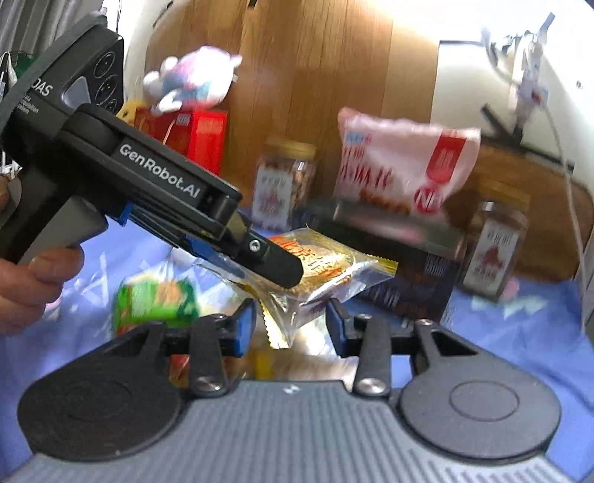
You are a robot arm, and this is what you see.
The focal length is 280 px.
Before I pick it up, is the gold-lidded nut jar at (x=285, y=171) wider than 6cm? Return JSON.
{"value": true}
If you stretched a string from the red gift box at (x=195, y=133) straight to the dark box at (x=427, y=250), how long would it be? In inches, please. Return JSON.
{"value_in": 17.1}
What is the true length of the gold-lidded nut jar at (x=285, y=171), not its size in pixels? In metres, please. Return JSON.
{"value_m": 0.154}
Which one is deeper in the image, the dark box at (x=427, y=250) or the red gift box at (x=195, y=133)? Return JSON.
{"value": "red gift box"}
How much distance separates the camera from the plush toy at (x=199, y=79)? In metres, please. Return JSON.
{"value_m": 0.428}
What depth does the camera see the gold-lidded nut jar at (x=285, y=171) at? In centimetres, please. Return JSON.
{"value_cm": 44.3}
